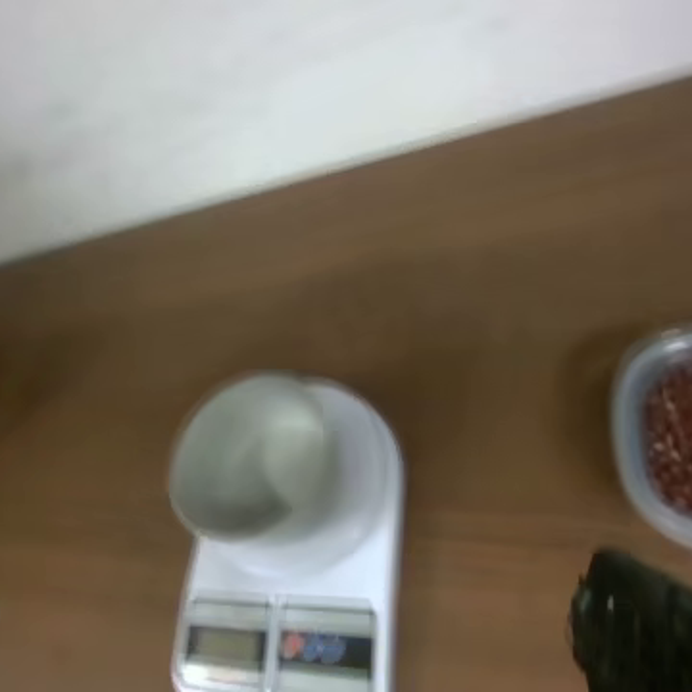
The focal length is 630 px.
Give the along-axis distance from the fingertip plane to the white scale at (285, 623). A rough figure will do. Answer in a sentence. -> Projected onto the approach axis, the distance from the fingertips to the white scale at (285, 623) comes to 22cm.
